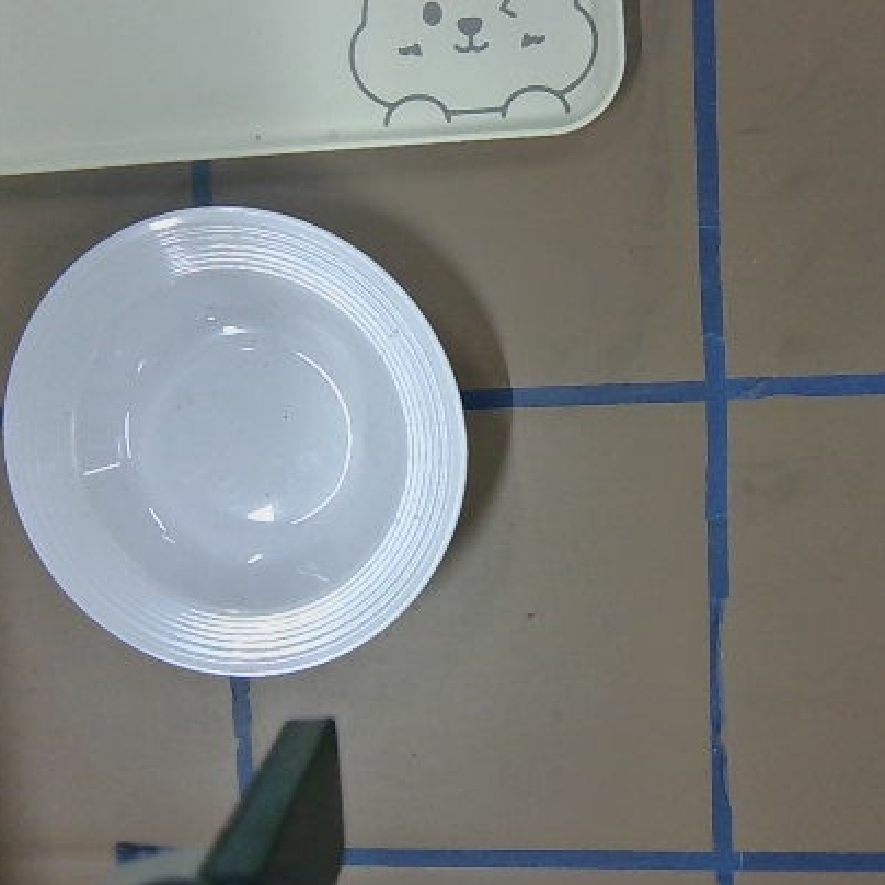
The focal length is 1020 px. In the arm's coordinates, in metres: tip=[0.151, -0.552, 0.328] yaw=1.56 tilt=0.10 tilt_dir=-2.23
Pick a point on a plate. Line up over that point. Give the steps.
Plate: pixel (235, 428)
Spot straight below the gripper: (648, 450)
Error right in the image ~ -0.204 m
Error up in the image ~ 0.014 m
Image right, in the arm's axes = (cos(yaw), sin(yaw)) = (cos(1.56), sin(1.56)) = (0.011, 1.000)
Image up, in the arm's axes = (-sin(yaw), cos(yaw)) = (-1.000, 0.011)
Move = error right * image right + error up * image up = -0.204 * (0.011, 1.000) + 0.014 * (-1.000, 0.011) = (-0.016, -0.204) m
Target = tip + move = (0.151, -0.552) + (-0.016, -0.204) = (0.135, -0.756) m
Length of the move = sqrt((-0.016)**2 + (-0.204)**2) = 0.205 m
Lined up before the move (within 0.02 m)? 0.205 >= 0.02, so no
